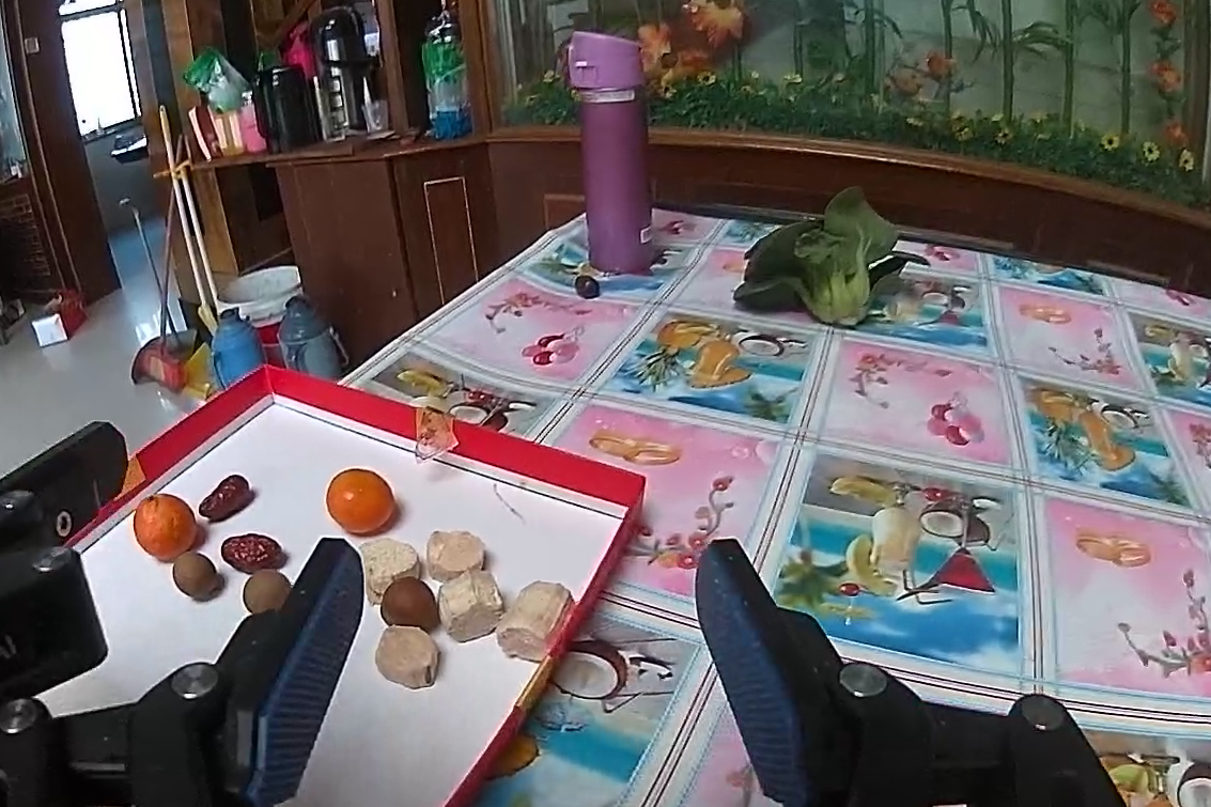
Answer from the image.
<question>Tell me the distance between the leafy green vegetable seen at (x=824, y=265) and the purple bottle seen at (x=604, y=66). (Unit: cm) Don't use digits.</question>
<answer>twenty-five centimetres</answer>
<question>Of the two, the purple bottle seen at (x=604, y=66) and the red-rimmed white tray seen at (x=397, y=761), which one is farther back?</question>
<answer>the purple bottle</answer>
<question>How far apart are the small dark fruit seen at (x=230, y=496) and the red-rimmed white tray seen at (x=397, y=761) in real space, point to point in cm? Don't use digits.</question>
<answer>eighteen centimetres</answer>
